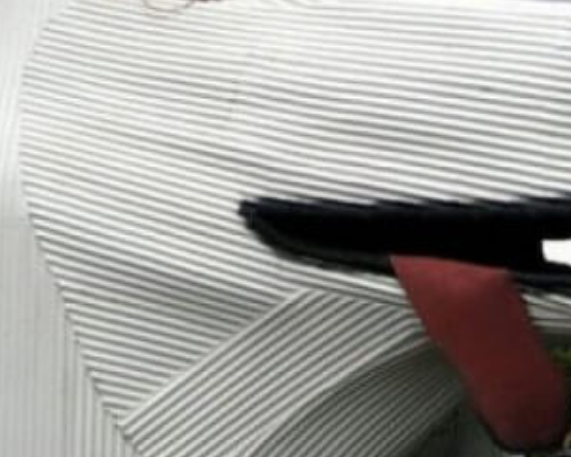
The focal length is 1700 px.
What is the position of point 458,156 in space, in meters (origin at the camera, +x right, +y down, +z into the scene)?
(1.05, -0.44, 10.44)

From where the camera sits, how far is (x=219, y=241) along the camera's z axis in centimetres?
1113

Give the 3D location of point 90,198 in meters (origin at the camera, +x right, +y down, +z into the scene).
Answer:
(-1.33, -0.21, 11.52)

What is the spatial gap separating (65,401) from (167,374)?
77 centimetres

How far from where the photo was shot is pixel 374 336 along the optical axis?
35.9ft

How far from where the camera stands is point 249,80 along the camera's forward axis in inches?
442

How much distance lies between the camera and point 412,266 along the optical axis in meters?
10.6

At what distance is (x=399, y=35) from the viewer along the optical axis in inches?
425

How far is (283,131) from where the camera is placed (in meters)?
11.0

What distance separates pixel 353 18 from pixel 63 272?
263 centimetres

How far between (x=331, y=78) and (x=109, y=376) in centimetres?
254

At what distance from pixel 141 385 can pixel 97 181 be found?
4.65ft

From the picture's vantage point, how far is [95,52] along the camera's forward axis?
1187 centimetres

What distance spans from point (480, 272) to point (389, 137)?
101 centimetres

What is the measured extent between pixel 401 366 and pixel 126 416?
74.9 inches

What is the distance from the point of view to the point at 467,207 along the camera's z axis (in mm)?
10381

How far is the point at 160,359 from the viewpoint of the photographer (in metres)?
11.5

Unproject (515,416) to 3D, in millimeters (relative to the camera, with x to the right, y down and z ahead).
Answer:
(1372, 1124, 10356)
